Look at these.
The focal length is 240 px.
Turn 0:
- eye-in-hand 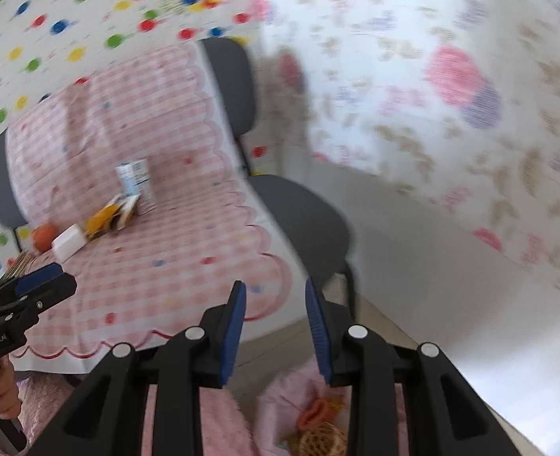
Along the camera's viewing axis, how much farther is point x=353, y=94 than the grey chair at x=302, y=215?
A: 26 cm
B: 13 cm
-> B
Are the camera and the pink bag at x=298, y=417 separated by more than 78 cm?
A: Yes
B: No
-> B
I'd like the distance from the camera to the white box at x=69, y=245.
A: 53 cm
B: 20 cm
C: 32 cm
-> C
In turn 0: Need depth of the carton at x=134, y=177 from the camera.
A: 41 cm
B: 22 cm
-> A
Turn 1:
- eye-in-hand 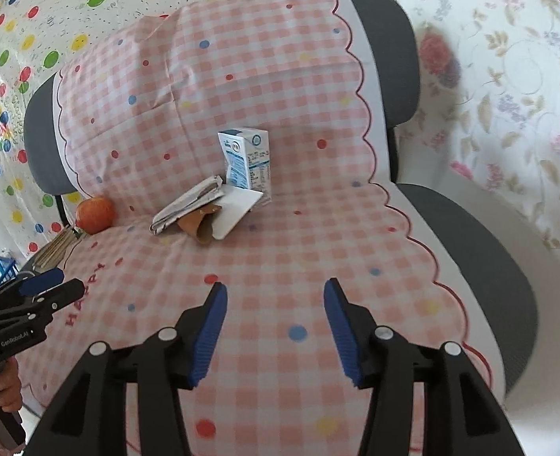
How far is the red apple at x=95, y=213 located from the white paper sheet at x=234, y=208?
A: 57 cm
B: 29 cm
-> B
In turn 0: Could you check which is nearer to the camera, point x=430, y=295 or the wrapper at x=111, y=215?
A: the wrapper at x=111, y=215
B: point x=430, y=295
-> A
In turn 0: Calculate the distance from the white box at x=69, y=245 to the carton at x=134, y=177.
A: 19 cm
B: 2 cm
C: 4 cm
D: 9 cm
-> A
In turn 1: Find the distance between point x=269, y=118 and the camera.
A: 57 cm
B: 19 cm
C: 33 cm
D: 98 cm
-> C
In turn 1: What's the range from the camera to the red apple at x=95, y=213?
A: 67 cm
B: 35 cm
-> B
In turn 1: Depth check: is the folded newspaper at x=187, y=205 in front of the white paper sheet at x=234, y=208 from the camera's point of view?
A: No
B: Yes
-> A
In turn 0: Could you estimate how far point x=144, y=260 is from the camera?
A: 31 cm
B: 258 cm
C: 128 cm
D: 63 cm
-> A
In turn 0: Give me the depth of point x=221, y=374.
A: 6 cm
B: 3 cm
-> A
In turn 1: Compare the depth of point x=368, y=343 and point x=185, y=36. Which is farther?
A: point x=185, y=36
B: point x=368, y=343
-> A
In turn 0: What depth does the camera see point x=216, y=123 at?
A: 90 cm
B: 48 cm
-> B
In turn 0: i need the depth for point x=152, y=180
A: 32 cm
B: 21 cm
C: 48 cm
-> C
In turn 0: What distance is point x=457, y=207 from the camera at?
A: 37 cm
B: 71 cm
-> A
